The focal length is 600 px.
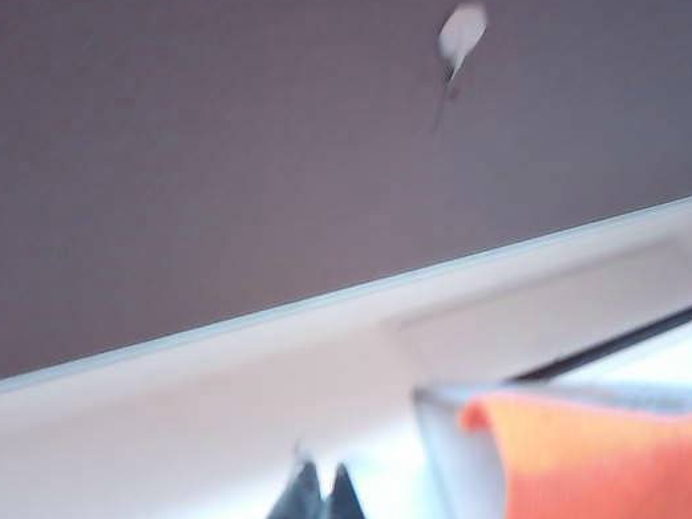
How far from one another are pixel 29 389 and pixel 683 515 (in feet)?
1.262

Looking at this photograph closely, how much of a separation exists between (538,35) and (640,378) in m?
0.314

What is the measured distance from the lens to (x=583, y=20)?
14.95 inches

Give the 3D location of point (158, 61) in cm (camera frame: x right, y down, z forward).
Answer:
(-8.3, -8.9, 27.4)

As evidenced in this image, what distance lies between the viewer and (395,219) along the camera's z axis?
0.453m

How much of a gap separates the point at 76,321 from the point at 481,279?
344 mm

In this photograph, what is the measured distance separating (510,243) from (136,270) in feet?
1.143

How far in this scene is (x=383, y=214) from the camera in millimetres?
440

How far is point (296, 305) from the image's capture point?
1.596 ft

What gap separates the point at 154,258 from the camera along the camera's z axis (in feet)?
1.207

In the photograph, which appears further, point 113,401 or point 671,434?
point 113,401

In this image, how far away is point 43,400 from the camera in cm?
40.9

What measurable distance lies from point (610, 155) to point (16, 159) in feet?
1.513

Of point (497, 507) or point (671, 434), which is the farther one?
point (497, 507)

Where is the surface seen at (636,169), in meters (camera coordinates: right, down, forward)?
(0.284, -0.088, 0.575)

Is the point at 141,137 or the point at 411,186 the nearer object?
the point at 141,137

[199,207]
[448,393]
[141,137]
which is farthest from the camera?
[448,393]

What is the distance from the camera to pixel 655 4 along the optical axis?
0.400 metres

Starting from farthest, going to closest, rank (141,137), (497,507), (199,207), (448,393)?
(448,393) > (497,507) > (199,207) > (141,137)

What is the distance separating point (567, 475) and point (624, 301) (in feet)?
1.391

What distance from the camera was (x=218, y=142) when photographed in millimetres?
323

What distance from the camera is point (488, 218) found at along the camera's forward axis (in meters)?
0.516

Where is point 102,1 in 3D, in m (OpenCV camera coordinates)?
(-0.096, -0.102, 0.245)
